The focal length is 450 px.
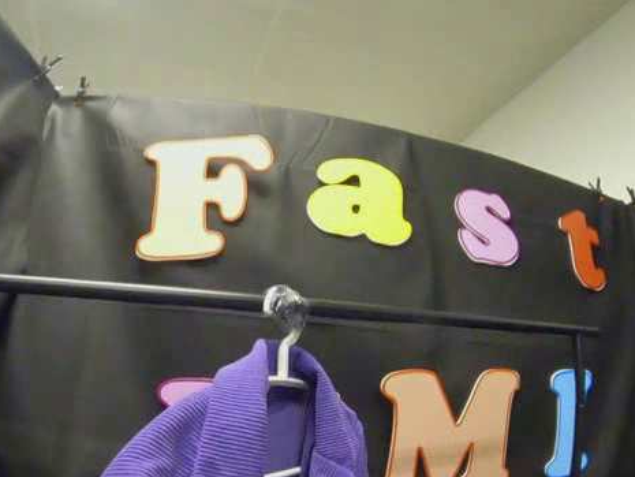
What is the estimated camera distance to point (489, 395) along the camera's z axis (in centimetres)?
72.0

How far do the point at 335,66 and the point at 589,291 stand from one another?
4.715 feet

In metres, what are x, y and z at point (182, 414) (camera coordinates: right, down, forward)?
(-0.076, 0.114, 0.221)

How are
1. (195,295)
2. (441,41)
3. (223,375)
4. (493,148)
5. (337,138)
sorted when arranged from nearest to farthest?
1. (223,375)
2. (195,295)
3. (337,138)
4. (441,41)
5. (493,148)

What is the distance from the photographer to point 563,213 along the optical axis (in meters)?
1.075

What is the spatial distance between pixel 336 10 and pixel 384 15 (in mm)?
187

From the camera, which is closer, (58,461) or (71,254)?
(58,461)

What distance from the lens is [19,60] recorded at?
2.198 feet

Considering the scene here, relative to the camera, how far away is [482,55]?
1.657 metres

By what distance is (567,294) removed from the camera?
0.933 m

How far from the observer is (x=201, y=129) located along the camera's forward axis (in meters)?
0.907

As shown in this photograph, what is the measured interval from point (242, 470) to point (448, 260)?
74.1 centimetres

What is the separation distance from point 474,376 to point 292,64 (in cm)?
160.8

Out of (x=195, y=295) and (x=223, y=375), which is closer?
(x=223, y=375)

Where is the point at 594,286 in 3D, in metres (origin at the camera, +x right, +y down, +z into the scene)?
(0.739, 0.093, 0.980)

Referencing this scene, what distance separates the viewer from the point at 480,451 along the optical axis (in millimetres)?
671

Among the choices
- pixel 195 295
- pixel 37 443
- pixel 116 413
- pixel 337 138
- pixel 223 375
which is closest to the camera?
pixel 223 375

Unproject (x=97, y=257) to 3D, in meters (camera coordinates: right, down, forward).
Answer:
(-0.383, 0.027, 0.698)

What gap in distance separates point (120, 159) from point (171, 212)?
0.196 m

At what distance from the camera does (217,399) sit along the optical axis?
0.781ft

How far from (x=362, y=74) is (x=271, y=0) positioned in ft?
1.933

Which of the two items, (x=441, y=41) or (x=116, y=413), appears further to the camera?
(x=441, y=41)

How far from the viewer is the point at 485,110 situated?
79.60 inches
